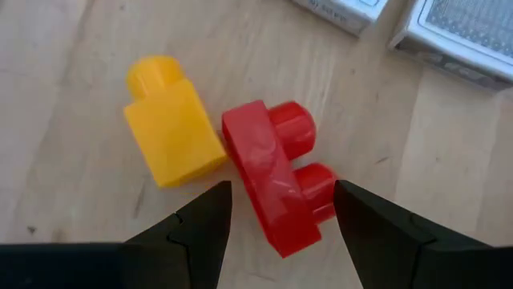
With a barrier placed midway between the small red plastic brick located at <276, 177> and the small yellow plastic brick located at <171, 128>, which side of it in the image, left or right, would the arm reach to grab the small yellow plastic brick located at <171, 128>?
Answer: left
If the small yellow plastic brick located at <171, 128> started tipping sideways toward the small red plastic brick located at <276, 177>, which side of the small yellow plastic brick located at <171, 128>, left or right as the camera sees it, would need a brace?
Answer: right
